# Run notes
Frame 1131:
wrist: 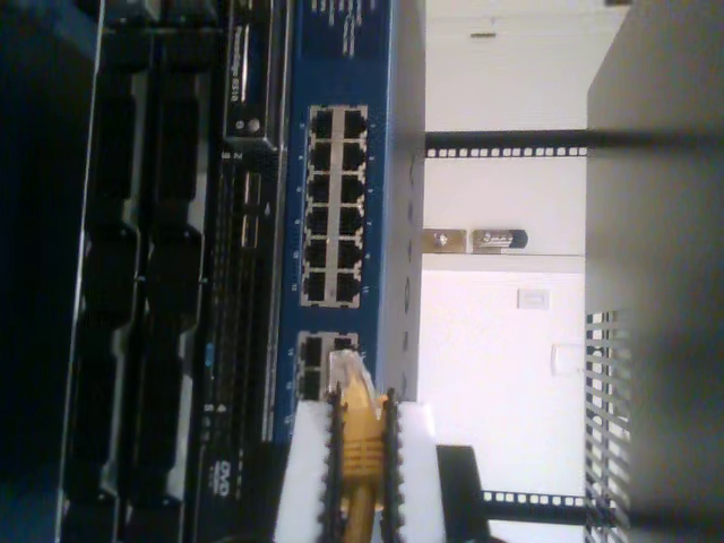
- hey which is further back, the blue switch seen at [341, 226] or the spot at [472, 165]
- Of the blue switch seen at [341, 226] and the spot at [472, 165], the camera is farther from the spot at [472, 165].
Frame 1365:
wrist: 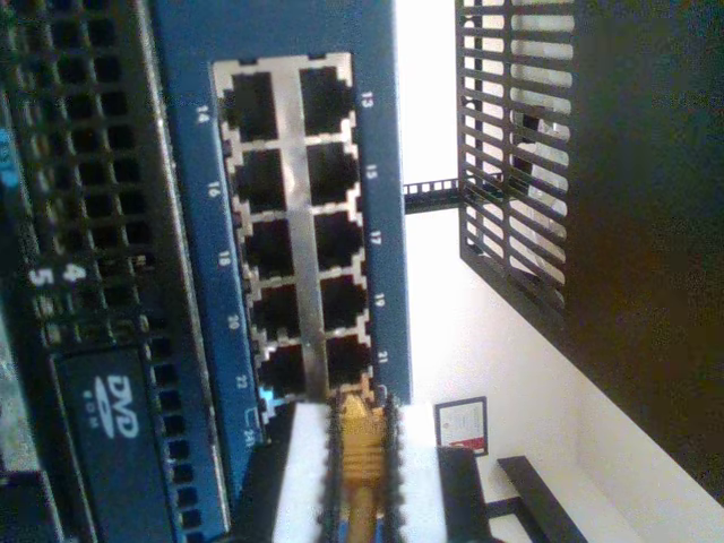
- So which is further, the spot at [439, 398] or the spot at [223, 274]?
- Between the spot at [439, 398] and the spot at [223, 274], the one lying at greater depth is the spot at [439, 398].
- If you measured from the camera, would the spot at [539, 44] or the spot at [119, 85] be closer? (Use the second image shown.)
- Weighing the spot at [539, 44] against the spot at [119, 85] for camera distance, the nearer is the spot at [119, 85].
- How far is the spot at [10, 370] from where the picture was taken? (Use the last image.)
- Measured from the camera, the spot at [10, 370] is 121mm away.
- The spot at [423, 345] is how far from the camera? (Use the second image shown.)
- In camera coordinates, the spot at [423, 345] has a depth of 3565mm.
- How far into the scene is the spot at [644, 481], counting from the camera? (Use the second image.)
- The z-distance from the camera to the spot at [644, 481] is 3467mm.
